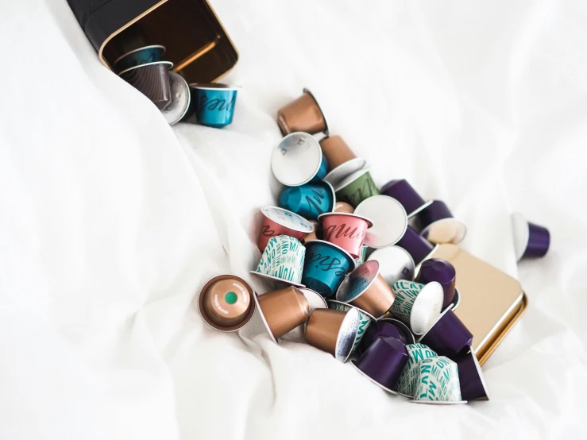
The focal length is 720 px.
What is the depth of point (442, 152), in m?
0.593
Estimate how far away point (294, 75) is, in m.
0.550
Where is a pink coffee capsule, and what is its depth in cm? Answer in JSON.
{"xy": [345, 230], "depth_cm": 48.3}
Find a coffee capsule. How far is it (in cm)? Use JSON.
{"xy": [366, 290], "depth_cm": 46.2}
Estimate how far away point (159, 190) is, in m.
0.456
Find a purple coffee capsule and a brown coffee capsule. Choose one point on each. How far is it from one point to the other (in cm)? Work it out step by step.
Purple coffee capsule: pixel (384, 362), depth ≈ 43.8 cm
Brown coffee capsule: pixel (226, 302), depth ≈ 44.3 cm
Offset across the image ≈ 10.3 cm
Depth offset = 44.3 − 43.8 = 0.5 cm
Distance = √(offset across the image² + depth offset²) = √(10.3² + 0.5²) = 10.3 cm
